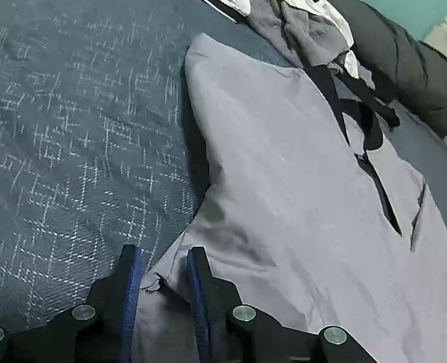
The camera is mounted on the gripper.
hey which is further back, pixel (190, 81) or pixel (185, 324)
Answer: Pixel (190, 81)
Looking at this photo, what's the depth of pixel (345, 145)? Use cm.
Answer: 32.1 centimetres
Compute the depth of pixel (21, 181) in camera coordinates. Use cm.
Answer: 11.4 centimetres
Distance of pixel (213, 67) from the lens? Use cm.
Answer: 22.8 centimetres
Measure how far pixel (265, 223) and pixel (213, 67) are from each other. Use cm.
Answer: 13.3 centimetres
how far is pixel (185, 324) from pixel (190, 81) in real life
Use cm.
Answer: 16.5 centimetres
